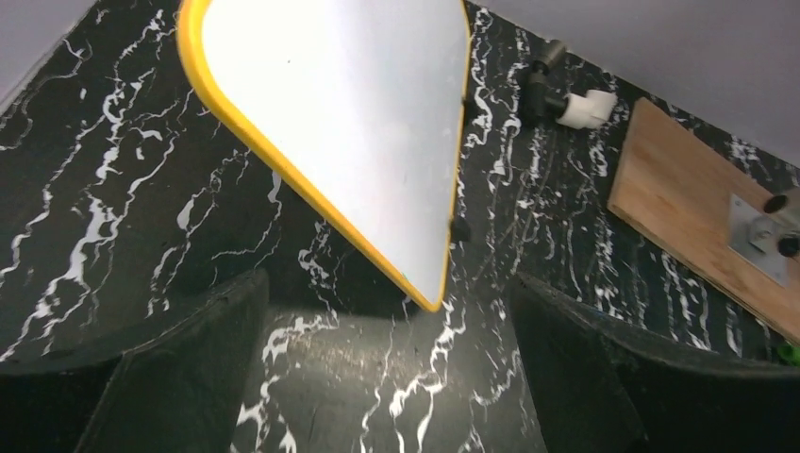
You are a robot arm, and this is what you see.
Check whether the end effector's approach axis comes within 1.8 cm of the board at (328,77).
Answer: no
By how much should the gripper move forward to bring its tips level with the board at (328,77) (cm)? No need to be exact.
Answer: 11 cm in the pointing direction.
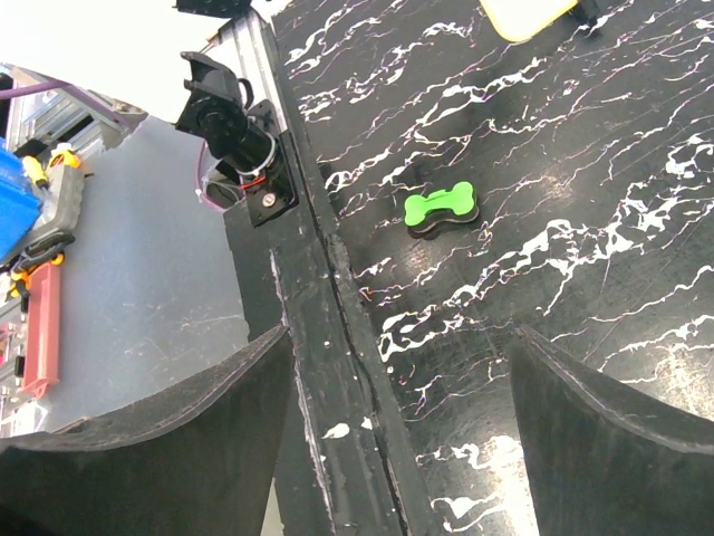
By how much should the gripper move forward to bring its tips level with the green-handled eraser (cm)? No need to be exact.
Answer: 27 cm in the pointing direction.
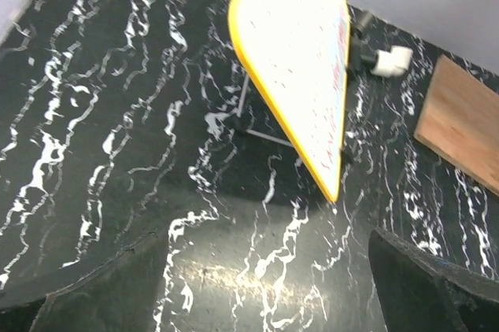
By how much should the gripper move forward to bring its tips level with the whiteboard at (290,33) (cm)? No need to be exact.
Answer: 23 cm in the pointing direction.
